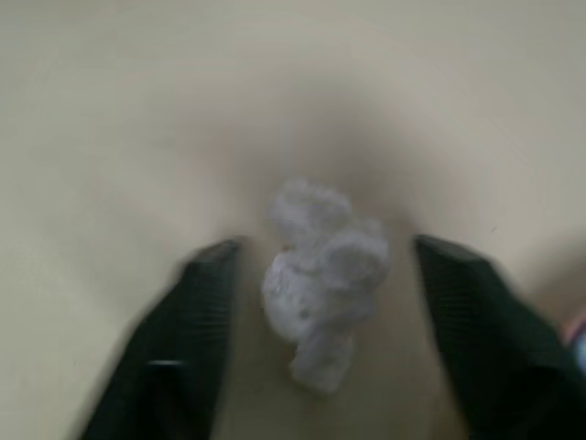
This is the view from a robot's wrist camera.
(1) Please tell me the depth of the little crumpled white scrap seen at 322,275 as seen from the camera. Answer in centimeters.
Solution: About 9.9 cm.
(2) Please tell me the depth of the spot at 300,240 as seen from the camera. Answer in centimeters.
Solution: About 10.7 cm.
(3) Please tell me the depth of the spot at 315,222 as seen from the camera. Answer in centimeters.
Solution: About 10.8 cm.
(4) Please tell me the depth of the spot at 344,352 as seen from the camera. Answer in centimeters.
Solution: About 9.8 cm.
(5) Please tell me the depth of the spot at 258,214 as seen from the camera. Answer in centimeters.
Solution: About 11.4 cm.
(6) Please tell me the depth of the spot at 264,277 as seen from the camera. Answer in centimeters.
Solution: About 10.5 cm.
